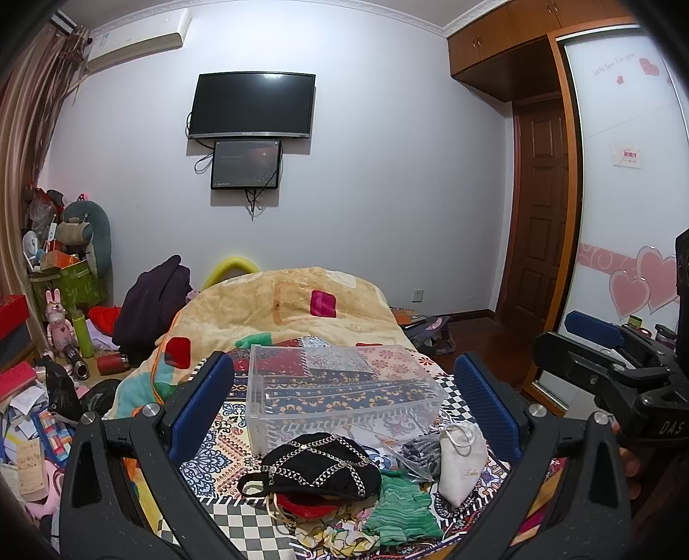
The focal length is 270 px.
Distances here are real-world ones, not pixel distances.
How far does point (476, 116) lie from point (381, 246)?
4.612 feet

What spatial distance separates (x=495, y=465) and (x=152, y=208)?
1.87 m

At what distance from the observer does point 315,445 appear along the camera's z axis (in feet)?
0.80

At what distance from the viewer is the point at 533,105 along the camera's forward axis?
143.0cm

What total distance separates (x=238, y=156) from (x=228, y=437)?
1.43 meters

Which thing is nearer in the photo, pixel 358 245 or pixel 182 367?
pixel 182 367

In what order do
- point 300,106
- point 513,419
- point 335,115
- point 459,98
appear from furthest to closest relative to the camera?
point 459,98 > point 335,115 > point 300,106 > point 513,419

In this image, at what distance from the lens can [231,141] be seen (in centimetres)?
126.1

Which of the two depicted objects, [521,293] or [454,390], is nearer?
[454,390]

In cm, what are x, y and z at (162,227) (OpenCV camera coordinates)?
(-113.1, -31.3, 133.6)

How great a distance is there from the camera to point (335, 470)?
0.646ft

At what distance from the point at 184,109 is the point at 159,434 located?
5.952ft

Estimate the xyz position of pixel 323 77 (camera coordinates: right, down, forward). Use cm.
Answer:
(-14.0, -129.2, 134.2)

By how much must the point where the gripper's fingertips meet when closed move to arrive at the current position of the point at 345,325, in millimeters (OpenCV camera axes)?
(0, 106, 647)

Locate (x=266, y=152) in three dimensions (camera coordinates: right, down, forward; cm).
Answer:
(-44.8, -71.4, 133.6)

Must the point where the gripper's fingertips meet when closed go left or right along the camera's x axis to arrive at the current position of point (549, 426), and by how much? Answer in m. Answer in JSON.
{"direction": "right", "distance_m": 0.063}

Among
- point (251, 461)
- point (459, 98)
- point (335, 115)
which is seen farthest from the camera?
point (459, 98)

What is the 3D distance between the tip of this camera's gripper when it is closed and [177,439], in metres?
0.09

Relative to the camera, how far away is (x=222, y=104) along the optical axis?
1.17 meters

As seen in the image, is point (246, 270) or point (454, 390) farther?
point (246, 270)

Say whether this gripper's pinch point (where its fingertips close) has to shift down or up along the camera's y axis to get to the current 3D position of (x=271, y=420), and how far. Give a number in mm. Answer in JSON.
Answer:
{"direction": "down", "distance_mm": 117}

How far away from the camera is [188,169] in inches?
50.86

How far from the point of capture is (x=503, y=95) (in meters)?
1.59

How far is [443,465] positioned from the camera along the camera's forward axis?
225mm

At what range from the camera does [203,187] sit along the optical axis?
1.35 metres

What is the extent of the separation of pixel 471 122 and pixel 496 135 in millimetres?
314

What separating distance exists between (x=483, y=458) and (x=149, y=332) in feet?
2.89
